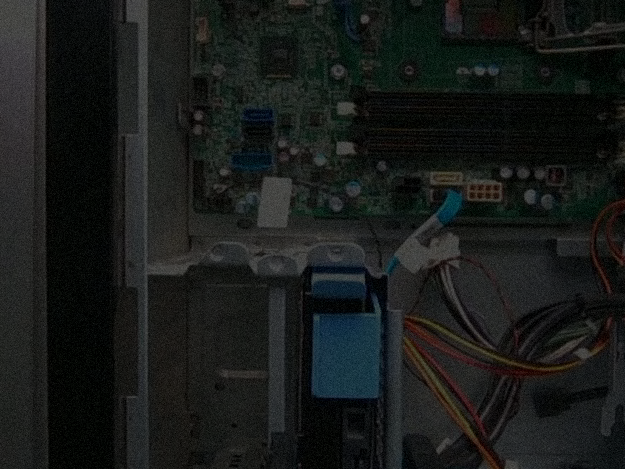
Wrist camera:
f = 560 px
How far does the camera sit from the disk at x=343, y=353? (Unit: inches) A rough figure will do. 7
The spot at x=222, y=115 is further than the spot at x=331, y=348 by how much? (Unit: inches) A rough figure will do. 5
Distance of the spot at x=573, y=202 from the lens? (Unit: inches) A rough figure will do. 12
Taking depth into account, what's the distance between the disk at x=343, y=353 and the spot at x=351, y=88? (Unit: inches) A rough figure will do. 6
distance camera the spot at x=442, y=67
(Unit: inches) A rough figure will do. 12
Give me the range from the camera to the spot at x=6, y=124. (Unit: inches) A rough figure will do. 13
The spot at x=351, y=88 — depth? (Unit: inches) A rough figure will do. 11
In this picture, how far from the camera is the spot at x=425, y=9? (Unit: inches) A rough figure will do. 12
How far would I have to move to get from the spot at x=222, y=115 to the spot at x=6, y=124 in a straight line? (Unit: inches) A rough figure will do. 5
